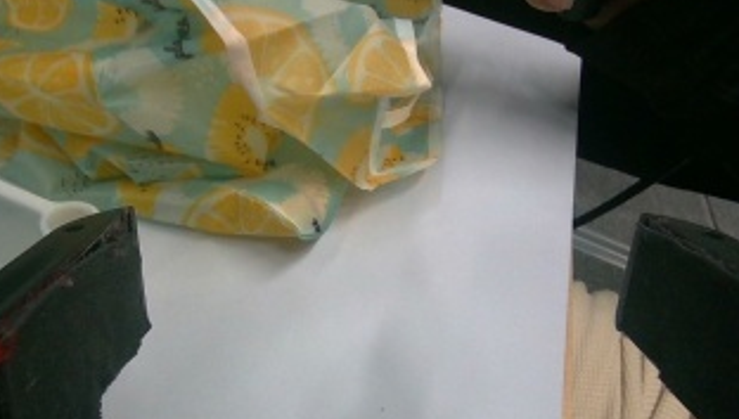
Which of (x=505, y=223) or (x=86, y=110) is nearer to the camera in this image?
(x=86, y=110)

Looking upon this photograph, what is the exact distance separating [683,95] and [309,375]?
27.1 centimetres

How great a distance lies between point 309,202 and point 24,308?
13.9 centimetres

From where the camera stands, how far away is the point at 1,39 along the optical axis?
0.159 metres

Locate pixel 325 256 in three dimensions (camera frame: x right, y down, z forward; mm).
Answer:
(-18, 19, 207)

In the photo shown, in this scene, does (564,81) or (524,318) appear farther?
(564,81)

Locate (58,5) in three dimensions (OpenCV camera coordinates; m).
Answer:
(-0.098, -0.064, 0.155)

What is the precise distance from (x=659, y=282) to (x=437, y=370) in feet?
0.352

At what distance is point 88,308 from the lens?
72 mm

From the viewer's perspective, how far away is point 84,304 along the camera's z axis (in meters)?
0.070

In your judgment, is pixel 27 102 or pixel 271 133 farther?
pixel 271 133

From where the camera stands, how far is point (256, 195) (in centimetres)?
19.0

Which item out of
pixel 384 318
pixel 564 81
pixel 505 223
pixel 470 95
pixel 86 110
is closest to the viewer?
pixel 86 110

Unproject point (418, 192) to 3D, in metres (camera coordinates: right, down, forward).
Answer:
(0.023, -0.008, 0.251)

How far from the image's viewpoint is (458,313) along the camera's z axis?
0.663ft

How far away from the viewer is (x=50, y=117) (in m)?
0.170

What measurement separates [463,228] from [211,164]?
116 millimetres

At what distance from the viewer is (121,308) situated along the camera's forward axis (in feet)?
0.263

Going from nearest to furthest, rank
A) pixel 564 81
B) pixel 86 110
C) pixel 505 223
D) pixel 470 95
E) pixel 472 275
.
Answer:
1. pixel 86 110
2. pixel 472 275
3. pixel 505 223
4. pixel 470 95
5. pixel 564 81

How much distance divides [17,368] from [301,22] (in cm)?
13.6

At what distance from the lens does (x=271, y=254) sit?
0.660ft

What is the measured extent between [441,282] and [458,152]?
0.321 ft

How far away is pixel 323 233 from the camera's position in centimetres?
20.1
